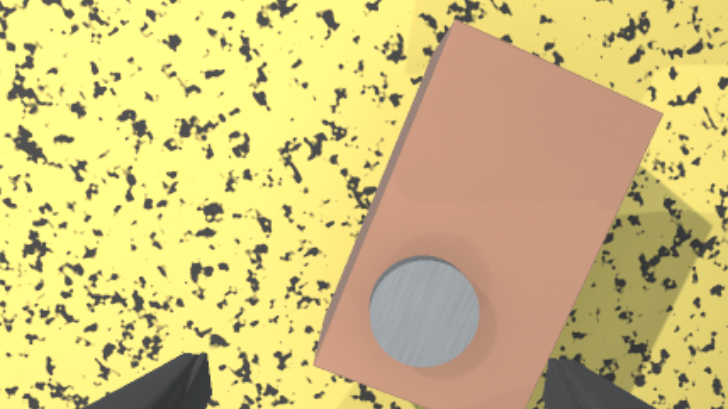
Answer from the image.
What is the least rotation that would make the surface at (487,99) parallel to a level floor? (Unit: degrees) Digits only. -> 0
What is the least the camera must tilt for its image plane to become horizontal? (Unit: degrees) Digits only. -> 5
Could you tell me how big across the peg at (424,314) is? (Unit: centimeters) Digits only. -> 3
